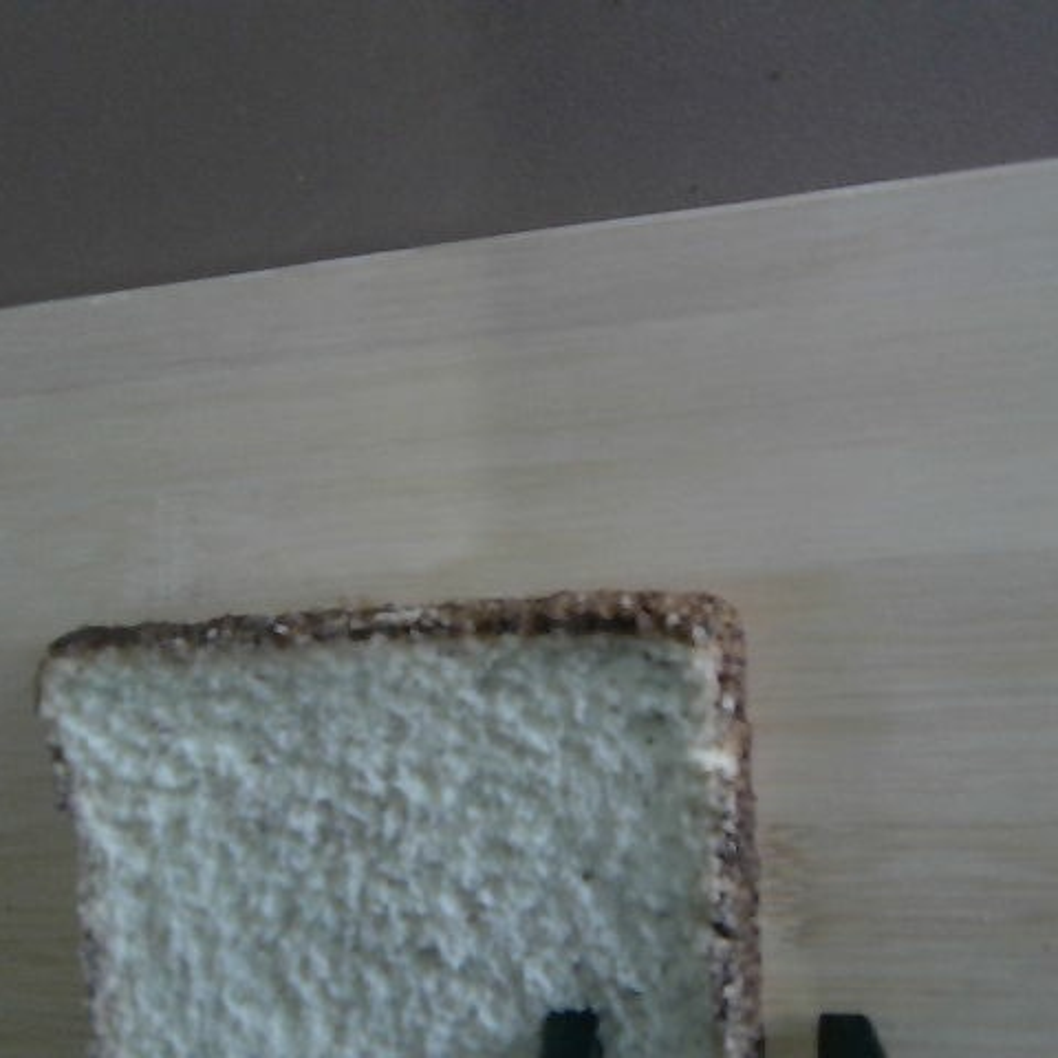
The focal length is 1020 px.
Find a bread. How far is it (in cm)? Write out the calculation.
Position in the image: (375, 840)
Opposite edges: (77, 839), (755, 822)
Apparent size = √((755 − 77)² + (839 − 822)²) = 678 px
Actual size ≈ 10.3 cm
Depth = focal length × actual size / apparent size = 1020 × 10.3 / 678 = 15.5 cm
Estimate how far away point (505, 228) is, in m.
0.172
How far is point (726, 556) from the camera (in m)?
0.154
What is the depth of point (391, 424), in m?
0.164
